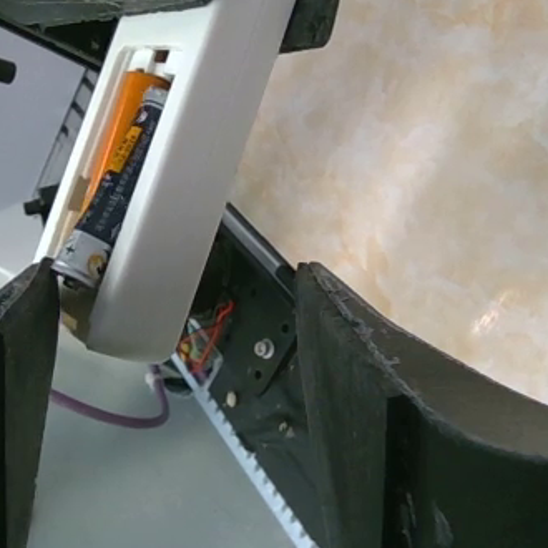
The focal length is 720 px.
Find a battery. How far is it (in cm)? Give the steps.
Location: (80, 263)
Edges: (71, 281), (167, 90)
Span in pixels = √((167 − 71)² + (281 − 90)²) = 214 px
True span ≈ 4.3 cm
Depth = focal length × true span ÷ span in pixels = 720 × 4.3 ÷ 214 = 14.5 cm
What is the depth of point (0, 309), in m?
0.112
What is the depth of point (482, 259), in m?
0.389
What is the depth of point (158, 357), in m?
0.144
